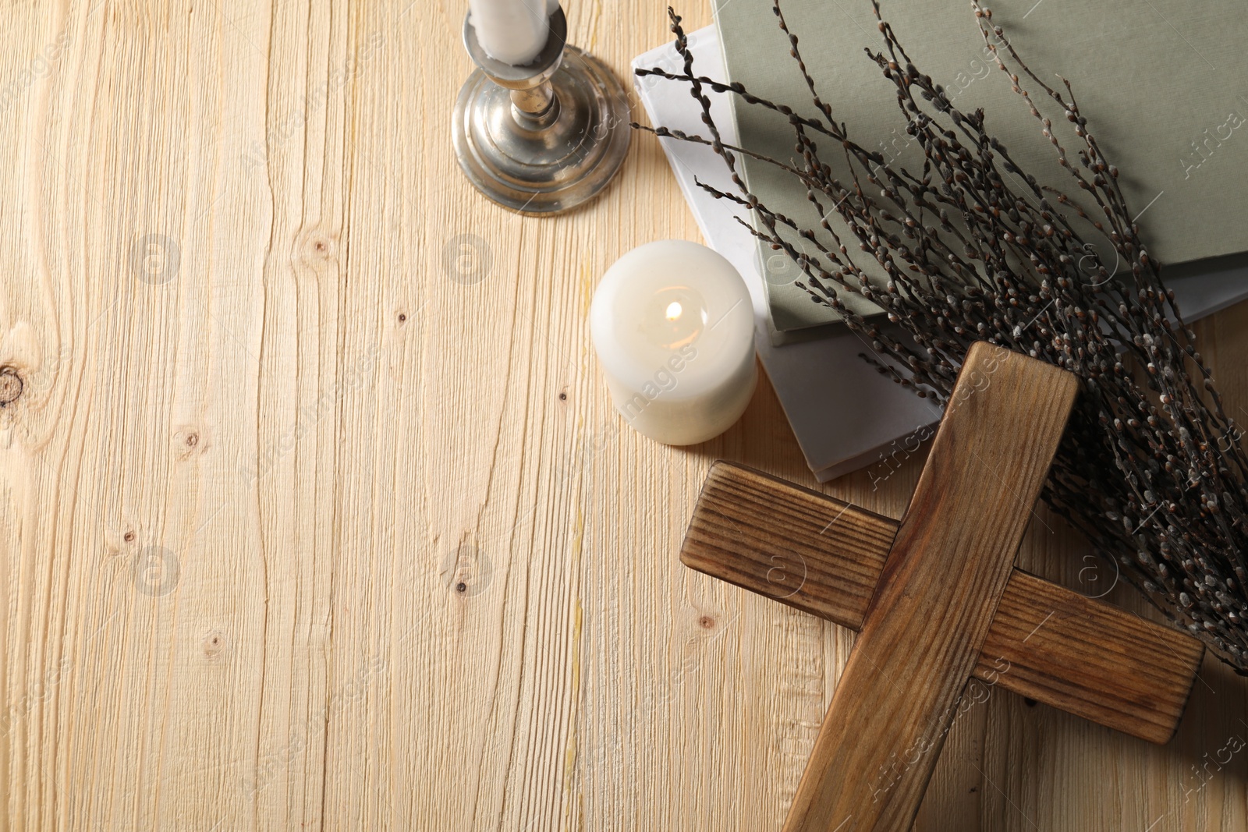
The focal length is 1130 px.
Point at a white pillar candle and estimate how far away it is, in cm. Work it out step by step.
Position in the image: (674, 342)
Opposite edges: (657, 242), (694, 442)
Span in pixels = √((694 - 657)² + (442 - 242)²) = 203 px
Actual span ≈ 8.3 cm
Depth = focal length × actual span / span in pixels = 1130 × 8.3 / 203 = 46.2 cm
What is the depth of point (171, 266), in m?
0.547
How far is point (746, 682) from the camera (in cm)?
51.3
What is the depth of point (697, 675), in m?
0.513
